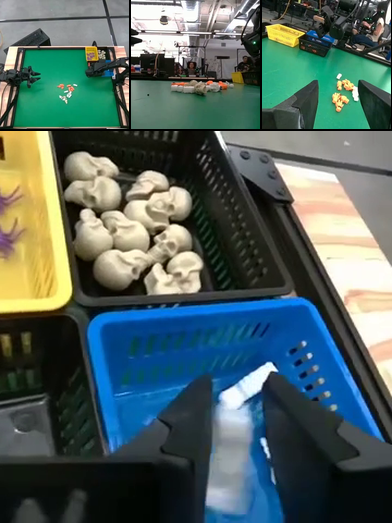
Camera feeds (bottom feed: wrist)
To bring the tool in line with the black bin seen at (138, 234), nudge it left.
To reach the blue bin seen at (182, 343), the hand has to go left.
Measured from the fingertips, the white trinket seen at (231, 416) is 0.081 m away.
